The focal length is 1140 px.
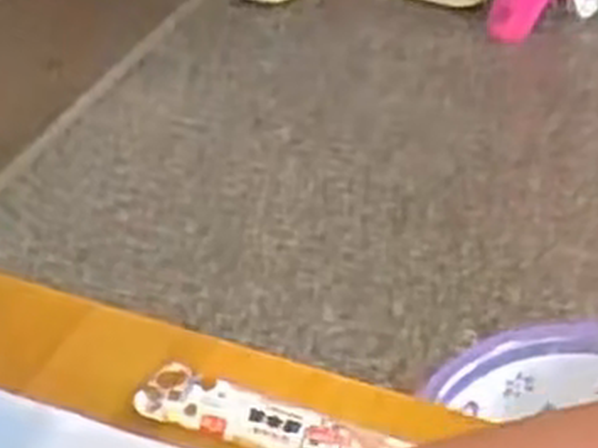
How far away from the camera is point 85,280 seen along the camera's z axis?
1369 millimetres

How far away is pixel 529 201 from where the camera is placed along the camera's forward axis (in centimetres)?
154.2

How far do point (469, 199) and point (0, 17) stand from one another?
2.643 ft

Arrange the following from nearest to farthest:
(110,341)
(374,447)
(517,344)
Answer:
(374,447), (110,341), (517,344)

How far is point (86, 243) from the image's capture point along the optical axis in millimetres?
1416

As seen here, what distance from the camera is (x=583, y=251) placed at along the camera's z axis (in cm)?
145.5

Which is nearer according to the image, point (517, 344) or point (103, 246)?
point (517, 344)

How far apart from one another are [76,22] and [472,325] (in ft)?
3.421

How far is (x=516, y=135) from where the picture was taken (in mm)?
1675

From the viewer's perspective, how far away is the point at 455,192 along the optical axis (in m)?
1.547

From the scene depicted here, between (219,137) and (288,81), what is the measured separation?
0.643 feet

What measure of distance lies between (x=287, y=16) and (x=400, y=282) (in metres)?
0.630

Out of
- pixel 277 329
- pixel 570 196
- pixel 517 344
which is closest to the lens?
pixel 517 344

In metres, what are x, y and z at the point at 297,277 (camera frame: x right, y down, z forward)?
(-0.002, 0.065, 1.387)

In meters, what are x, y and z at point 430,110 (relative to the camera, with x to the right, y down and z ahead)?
(0.201, -0.174, 1.753)

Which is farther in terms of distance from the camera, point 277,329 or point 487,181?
point 487,181

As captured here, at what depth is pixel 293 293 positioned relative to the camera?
53.45 inches

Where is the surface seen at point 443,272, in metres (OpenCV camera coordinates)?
(0.178, 0.059, 1.402)

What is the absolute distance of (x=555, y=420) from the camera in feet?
1.291

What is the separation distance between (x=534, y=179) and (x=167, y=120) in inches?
20.63

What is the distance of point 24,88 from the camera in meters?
1.792

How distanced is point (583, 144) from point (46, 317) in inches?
48.49

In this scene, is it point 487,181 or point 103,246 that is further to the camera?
point 487,181
